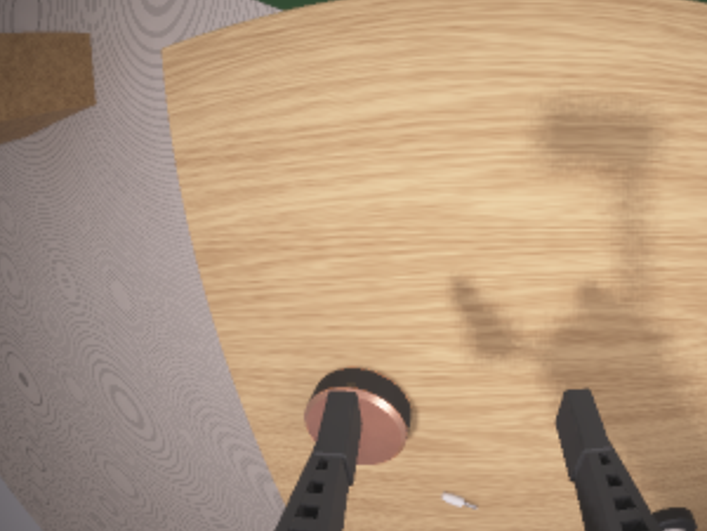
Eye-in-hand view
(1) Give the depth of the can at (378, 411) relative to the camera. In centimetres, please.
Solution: 30.6 centimetres.
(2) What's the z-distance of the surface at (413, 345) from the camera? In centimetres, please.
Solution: Approximately 31.7 centimetres.
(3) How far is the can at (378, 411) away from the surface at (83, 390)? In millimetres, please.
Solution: Somewhere around 1959 millimetres.
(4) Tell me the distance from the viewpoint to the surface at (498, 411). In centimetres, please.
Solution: About 32.1 centimetres from the camera.
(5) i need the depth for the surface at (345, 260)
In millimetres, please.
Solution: It's about 306 millimetres away.
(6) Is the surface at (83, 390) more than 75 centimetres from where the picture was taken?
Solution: Yep.
